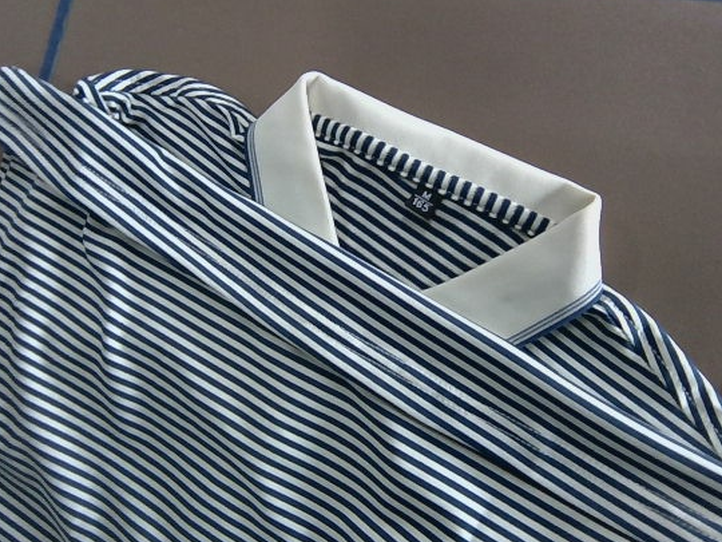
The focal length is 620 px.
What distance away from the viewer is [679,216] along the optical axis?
279mm

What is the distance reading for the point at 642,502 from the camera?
226 millimetres

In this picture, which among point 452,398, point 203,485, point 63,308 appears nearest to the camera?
point 452,398

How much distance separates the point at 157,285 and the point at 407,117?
0.465 ft

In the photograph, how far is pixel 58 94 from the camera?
0.293 meters

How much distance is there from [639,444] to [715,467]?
27mm

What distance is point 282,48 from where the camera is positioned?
332 mm

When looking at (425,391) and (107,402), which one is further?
(107,402)

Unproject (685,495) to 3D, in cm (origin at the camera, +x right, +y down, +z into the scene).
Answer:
(11.7, 8.1, 22.4)

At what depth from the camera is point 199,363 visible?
0.913 ft

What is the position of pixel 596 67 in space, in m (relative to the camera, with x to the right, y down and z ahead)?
(0.113, -0.098, 0.296)

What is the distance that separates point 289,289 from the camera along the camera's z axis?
26.6 cm

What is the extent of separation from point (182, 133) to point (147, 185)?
44mm

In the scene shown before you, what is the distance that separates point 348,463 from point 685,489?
12.7 centimetres

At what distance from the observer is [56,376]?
300mm

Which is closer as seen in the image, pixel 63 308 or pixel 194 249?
pixel 194 249

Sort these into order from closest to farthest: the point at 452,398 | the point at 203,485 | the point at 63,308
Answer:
the point at 452,398 → the point at 203,485 → the point at 63,308

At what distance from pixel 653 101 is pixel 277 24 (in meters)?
0.195

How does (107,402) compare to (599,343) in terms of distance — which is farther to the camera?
(107,402)

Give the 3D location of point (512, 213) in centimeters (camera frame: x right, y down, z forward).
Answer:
(6.9, -2.6, 28.0)

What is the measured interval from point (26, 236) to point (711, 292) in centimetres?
32.6

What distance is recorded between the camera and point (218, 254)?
10.86 inches

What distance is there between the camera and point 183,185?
0.280 meters
